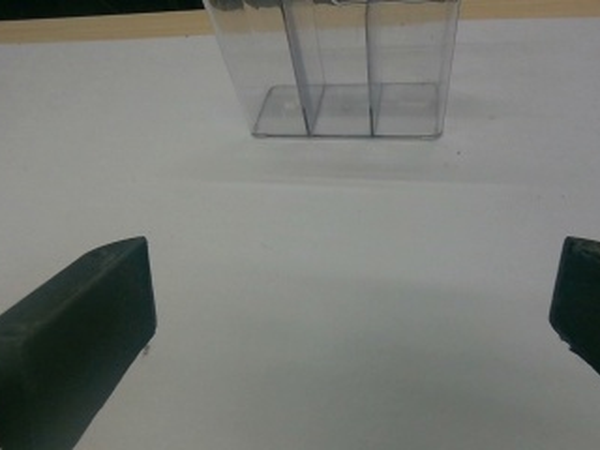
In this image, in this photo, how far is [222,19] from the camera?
23.7 centimetres

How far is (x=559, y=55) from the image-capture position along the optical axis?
28.8 centimetres

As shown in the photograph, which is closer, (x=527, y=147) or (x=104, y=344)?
(x=104, y=344)

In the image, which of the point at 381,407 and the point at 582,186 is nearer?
the point at 381,407

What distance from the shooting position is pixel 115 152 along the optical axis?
0.304 metres

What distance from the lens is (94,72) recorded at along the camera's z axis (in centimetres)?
38.7

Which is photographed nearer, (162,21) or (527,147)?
(527,147)

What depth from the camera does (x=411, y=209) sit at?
0.740ft

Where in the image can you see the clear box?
(347, 72)

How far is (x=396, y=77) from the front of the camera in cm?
23.4

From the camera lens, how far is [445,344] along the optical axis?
17.6cm

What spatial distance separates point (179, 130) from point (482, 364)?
253 millimetres

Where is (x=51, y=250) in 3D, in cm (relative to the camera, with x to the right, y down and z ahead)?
(-15.1, 1.6, 25.1)

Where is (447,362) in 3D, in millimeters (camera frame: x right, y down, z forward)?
(63, 59, 171)

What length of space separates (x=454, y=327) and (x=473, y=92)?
0.581 feet

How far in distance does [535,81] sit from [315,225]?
0.619ft

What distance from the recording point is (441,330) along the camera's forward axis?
18.0 centimetres
